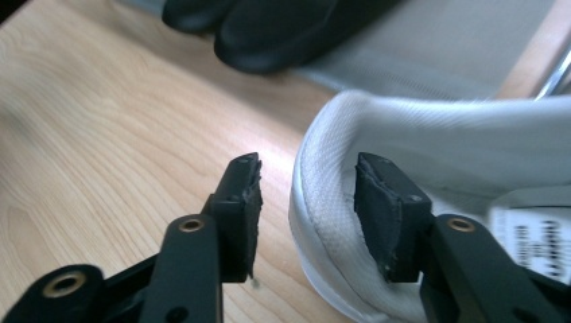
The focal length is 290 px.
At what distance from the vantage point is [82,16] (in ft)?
1.235

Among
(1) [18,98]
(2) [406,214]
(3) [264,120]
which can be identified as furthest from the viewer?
(1) [18,98]

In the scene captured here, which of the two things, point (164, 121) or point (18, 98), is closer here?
point (164, 121)

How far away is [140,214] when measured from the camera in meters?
0.219

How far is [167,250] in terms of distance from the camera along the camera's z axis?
6.3 cm

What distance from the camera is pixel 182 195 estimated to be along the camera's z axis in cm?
21.6

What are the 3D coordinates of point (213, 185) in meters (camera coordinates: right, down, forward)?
(-0.052, 0.017, 0.212)

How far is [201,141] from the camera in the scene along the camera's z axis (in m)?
0.233

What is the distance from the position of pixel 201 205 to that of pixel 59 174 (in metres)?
0.155

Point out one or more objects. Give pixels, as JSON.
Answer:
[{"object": "heel collar", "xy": [330, 195]}]

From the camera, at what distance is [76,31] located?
0.365 m

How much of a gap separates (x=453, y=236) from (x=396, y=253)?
14mm

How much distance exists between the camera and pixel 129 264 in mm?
203

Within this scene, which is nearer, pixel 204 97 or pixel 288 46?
pixel 288 46

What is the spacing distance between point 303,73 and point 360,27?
55mm

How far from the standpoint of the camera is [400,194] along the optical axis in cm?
7.3

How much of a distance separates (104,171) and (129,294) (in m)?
0.222

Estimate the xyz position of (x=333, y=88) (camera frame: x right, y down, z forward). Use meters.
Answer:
(0.035, -0.053, 0.214)
